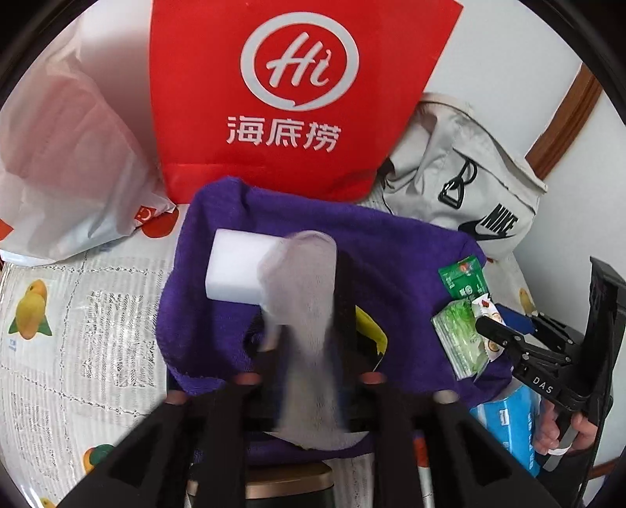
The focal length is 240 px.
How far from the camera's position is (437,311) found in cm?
23.5

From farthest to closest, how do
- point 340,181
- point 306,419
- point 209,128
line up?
point 340,181 → point 209,128 → point 306,419

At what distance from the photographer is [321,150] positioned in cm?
19.8

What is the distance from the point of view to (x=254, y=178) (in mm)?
214

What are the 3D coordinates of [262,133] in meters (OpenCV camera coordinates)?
(-0.038, -0.115, 0.172)

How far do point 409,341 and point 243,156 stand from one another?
230mm

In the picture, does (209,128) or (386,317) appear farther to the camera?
(386,317)

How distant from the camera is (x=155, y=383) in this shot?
13.9 centimetres

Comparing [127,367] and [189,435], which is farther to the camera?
[127,367]

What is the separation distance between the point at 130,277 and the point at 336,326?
0.179 metres

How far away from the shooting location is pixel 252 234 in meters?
0.185

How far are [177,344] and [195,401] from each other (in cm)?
6.8

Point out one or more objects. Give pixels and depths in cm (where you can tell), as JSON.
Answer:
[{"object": "blue tissue pack", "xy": [509, 422]}, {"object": "white sponge block", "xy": [239, 270], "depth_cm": 16.6}, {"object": "red paper bag", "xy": [297, 90], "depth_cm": 14.3}, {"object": "purple towel", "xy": [391, 254], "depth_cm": 25.8}, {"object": "fruit-print tablecloth", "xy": [78, 313]}, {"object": "white plastic bag", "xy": [59, 156]}]

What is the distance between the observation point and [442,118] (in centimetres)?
18.9

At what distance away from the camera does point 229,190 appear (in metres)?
0.186

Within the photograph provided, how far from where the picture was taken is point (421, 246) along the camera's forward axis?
26.9 centimetres

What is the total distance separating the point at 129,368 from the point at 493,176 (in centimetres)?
42.6

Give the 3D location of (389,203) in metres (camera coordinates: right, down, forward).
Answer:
(0.108, -0.091, 0.300)
